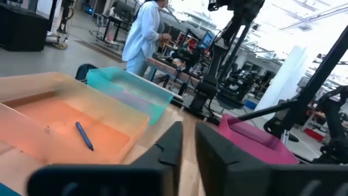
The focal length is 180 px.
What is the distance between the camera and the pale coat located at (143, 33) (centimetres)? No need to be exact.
177 centimetres

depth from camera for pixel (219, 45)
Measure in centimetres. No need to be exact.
69 centimetres

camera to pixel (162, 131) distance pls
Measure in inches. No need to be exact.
20 inches

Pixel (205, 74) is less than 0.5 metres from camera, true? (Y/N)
N

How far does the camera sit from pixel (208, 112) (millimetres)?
793 millimetres

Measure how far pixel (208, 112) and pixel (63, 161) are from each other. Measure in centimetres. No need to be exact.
62 centimetres

